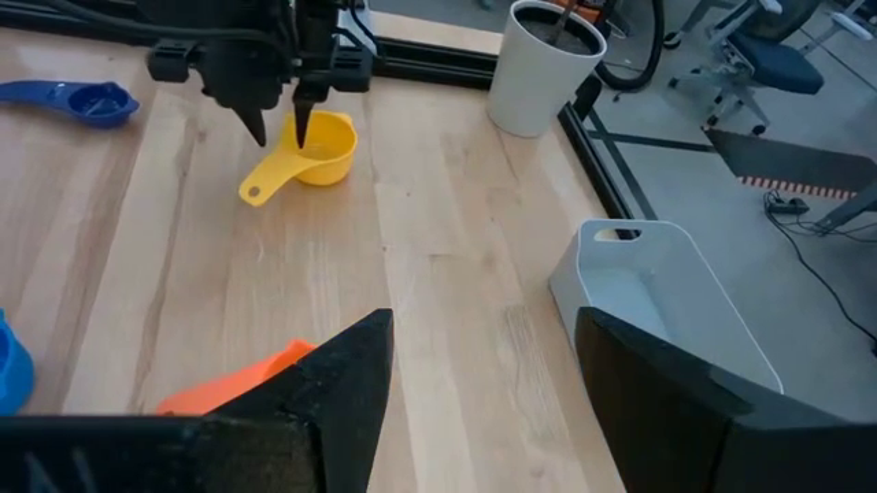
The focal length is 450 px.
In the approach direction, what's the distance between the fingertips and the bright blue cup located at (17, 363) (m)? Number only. 0.134
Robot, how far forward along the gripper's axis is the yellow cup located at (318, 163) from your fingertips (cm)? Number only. 33.7
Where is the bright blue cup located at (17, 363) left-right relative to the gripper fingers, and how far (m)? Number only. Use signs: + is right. -0.272
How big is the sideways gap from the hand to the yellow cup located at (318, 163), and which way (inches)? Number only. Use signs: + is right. -5.1
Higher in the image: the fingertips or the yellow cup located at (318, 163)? the yellow cup located at (318, 163)
